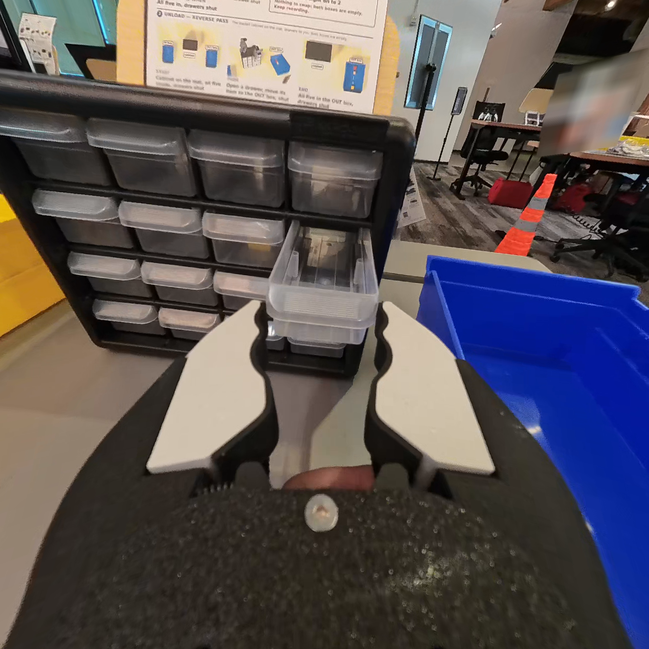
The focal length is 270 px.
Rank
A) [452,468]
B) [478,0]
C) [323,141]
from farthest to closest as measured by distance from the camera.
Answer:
[478,0] > [323,141] > [452,468]

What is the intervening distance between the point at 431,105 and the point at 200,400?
1.89m

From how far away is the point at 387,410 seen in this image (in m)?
0.07

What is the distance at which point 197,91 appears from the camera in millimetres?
334

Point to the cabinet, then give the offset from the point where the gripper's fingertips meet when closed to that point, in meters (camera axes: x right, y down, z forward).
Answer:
(196, 224), offset (-0.089, -0.060, 0.048)

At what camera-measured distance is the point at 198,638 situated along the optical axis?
0.120 ft

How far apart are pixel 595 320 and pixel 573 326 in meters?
0.02

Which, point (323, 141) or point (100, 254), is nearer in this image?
point (323, 141)

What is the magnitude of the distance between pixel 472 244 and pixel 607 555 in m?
2.71

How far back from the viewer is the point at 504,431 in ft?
0.22

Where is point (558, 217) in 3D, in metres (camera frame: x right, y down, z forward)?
(2.994, -1.370, 3.488)

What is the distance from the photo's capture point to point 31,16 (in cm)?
219.6

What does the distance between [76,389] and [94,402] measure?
0.03m

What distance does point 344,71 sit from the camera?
33.1 centimetres

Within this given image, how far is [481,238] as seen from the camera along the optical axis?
8.555ft

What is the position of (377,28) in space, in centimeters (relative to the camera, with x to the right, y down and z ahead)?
(6.3, -35.2, 32.5)

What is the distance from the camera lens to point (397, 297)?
0.41m

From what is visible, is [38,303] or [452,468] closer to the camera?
[452,468]
